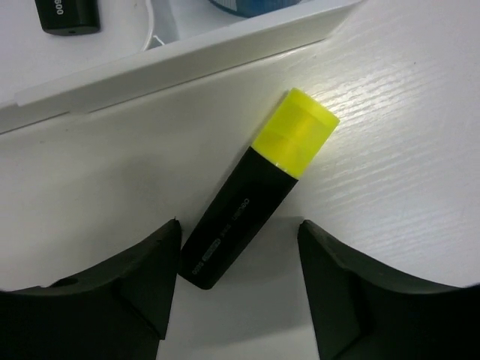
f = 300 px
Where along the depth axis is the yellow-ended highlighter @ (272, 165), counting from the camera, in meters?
0.128
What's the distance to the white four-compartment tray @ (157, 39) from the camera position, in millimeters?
130
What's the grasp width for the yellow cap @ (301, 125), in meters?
0.025
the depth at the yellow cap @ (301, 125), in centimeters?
12.5
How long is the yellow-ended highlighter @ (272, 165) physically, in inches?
4.0
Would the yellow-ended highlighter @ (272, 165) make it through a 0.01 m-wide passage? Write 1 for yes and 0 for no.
0
